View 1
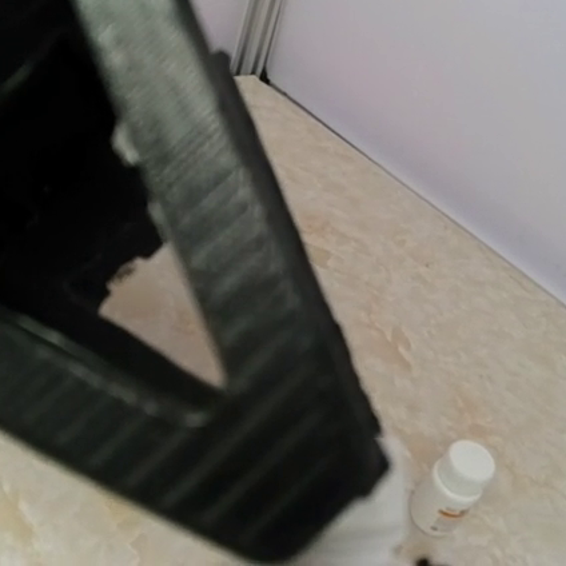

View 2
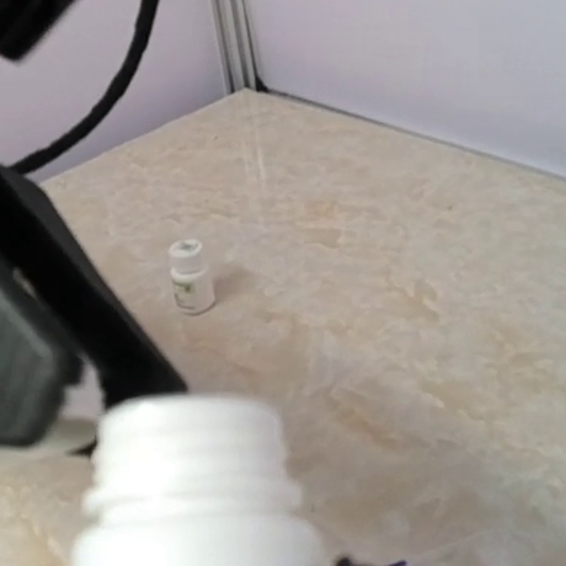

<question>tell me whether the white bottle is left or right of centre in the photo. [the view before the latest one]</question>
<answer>Right</answer>
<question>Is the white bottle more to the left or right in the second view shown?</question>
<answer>Left</answer>
